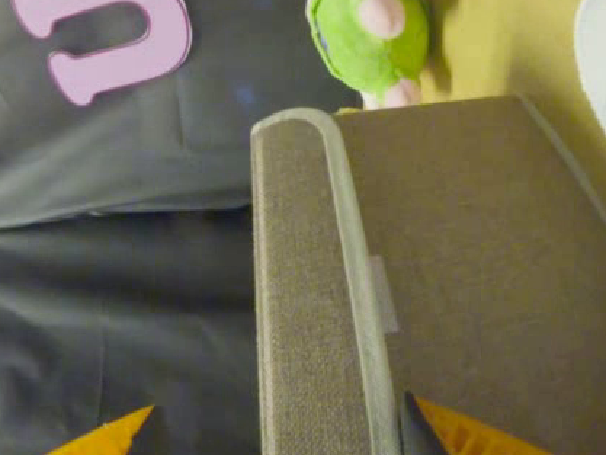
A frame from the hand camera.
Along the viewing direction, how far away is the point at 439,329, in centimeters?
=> I'd say 16.9 centimeters.
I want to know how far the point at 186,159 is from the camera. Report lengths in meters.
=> Around 1.044 meters.
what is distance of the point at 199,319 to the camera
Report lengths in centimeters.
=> Roughly 92.5 centimeters.
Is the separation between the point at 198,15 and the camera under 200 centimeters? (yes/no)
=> Yes.
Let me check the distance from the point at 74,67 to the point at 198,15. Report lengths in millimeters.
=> They're about 276 millimeters apart.
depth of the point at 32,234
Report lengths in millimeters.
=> About 1107 millimeters from the camera.
